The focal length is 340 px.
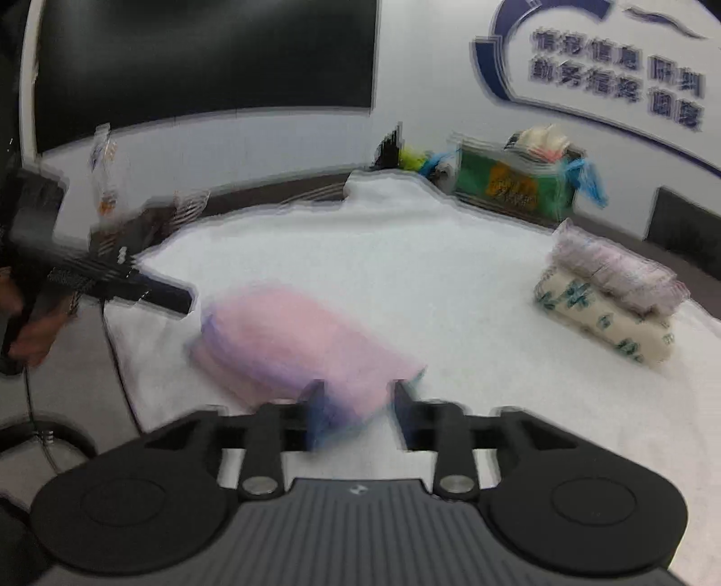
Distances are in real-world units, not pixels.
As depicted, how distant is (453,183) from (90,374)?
5.488 feet

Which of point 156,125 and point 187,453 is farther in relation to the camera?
point 156,125

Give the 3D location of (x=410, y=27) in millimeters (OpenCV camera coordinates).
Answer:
(446, -2422, 2174)

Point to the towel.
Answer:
[300, 338]

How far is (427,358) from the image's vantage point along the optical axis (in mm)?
281

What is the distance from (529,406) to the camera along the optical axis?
0.768 ft

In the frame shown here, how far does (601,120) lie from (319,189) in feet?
7.628

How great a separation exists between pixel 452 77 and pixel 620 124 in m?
1.477

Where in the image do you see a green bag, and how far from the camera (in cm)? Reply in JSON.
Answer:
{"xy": [514, 185], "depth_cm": 66.5}

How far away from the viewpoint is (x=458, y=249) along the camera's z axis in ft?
1.610

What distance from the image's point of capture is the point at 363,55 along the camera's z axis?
2124 millimetres

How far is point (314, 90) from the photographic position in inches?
79.88

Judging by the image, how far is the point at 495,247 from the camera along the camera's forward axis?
0.506 metres

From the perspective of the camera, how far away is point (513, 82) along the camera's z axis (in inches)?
80.20

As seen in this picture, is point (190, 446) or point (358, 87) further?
point (358, 87)

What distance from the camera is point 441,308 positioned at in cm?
34.9

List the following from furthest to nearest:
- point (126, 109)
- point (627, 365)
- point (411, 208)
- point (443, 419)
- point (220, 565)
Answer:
point (126, 109), point (411, 208), point (627, 365), point (443, 419), point (220, 565)

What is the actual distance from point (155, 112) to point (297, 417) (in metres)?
2.049

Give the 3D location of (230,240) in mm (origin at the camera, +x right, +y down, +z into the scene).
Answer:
(-193, -99, 475)
